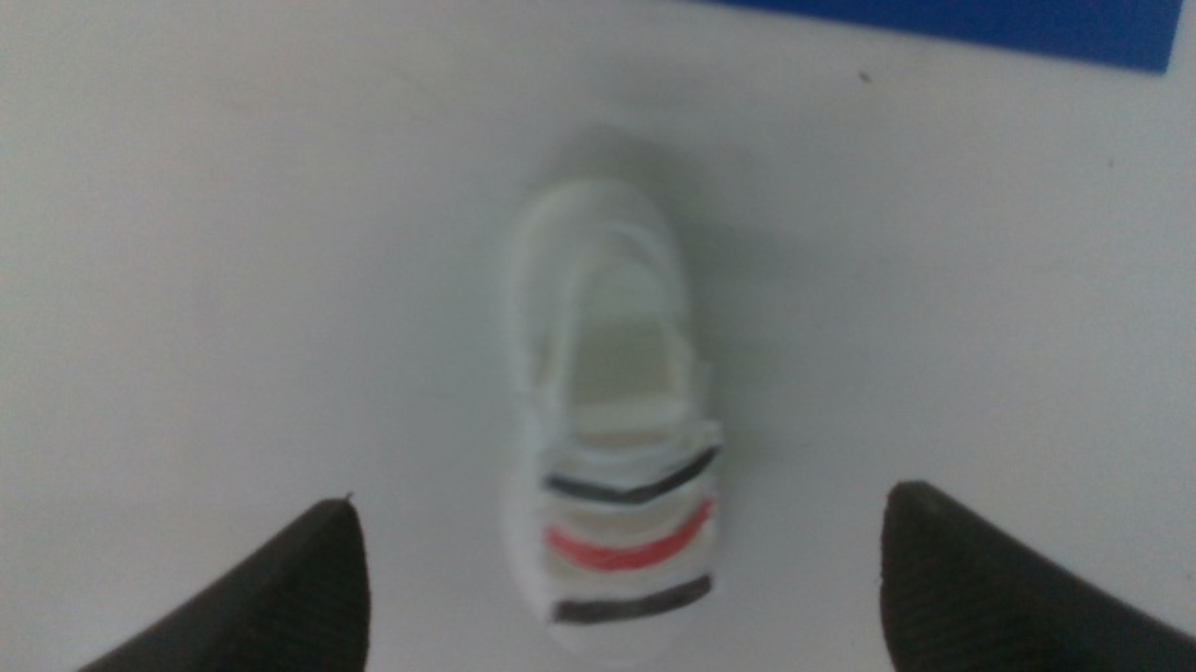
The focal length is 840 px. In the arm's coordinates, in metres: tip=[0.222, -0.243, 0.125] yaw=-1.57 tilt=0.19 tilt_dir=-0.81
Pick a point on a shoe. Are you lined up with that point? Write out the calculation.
Shoe: pixel (608, 439)
Where the gripper would land: (567, 369)
Gap right in the picture ≈ 0.009 m
Gap up in the picture ≈ -0.018 m
Picture right, in the arm's axes = (cos(yaw), sin(yaw)) = (cos(-1.57), sin(-1.57)) = (0.001, -1.000)
Picture up, in the arm's axes = (-sin(yaw), cos(yaw)) = (1.000, 0.001)
Move = gap right × picture right + gap up × picture up = 0.009 × (0.001, -1.000) + (-0.018) × (1.000, 0.001) = (-0.018, -0.009) m
New position = tip + move = (0.222, -0.243) + (-0.018, -0.009) = (0.204, -0.252) m
Distance to move = √((-0.018)² + (-0.009)²) = 0.02012 m
Lined up (within 0.02 m)? 0.02012 ≥ 0.02, so no
